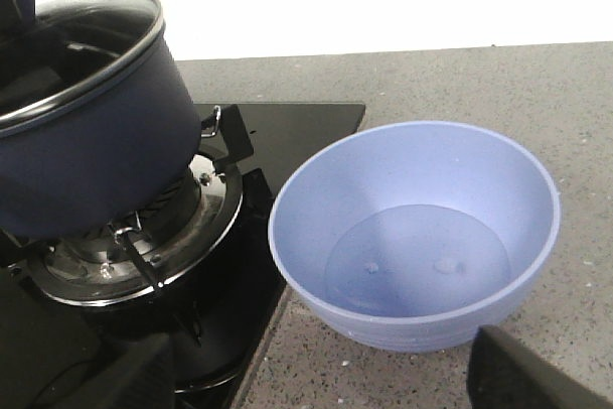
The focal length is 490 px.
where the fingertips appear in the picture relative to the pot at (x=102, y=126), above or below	Below.
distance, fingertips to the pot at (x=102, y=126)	0.221 meters.
